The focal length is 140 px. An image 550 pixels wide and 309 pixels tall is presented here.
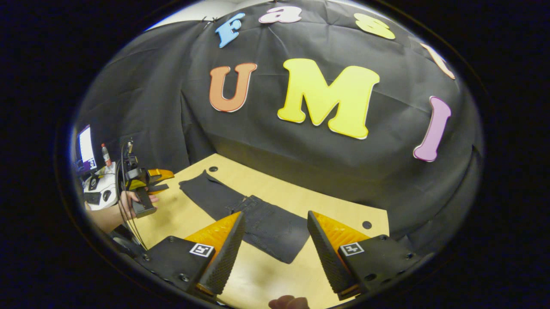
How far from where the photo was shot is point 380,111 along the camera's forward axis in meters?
0.335

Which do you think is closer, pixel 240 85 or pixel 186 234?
pixel 186 234

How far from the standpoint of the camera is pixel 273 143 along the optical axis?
1.941 feet

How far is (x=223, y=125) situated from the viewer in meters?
0.670

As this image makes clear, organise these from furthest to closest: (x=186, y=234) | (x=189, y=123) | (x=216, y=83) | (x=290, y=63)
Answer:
(x=189, y=123)
(x=216, y=83)
(x=290, y=63)
(x=186, y=234)

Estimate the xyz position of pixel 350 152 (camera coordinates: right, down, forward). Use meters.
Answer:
(0.272, -0.022, 0.450)

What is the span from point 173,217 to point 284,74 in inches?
29.92

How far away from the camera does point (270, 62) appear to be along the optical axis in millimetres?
428

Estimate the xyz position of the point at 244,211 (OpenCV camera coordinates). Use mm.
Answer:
(-116, 224, 473)

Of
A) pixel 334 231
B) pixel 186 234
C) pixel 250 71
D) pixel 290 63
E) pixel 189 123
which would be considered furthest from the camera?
pixel 189 123

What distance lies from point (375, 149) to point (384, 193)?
10.34 inches

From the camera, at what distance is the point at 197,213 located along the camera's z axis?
43.2 centimetres

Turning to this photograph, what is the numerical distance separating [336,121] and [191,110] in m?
0.785

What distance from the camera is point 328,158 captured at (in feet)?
1.650

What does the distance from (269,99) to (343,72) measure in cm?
31.4

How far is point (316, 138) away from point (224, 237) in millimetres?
471

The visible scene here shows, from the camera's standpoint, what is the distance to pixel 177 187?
53.5 cm

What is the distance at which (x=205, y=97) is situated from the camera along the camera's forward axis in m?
0.612

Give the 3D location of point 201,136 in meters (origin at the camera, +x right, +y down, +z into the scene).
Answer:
(-0.485, -0.166, 0.809)

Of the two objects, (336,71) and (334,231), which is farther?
(336,71)

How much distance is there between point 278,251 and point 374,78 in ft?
2.326

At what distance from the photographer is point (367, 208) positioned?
0.527 meters
